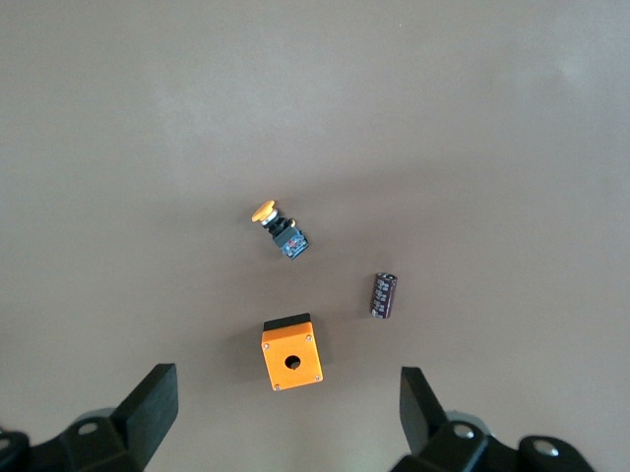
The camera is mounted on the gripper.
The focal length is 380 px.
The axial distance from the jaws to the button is 36.0 centimeters.
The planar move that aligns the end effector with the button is 3.4 centimeters left and 3.0 centimeters up.
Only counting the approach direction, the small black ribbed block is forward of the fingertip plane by 38.1 centimeters.
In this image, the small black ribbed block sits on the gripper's right.
